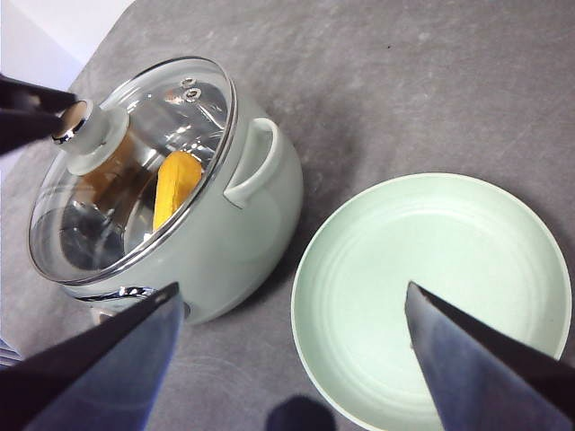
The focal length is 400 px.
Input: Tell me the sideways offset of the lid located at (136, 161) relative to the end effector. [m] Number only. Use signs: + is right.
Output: -0.173
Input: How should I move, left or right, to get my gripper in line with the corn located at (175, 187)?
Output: left
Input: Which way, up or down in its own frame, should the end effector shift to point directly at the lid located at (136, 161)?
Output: down
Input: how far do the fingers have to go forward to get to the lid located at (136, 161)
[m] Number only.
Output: 0.322
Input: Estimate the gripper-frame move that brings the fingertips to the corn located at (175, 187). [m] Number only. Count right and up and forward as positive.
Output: [-0.118, -0.048, 0.271]
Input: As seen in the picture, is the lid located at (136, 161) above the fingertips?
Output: yes
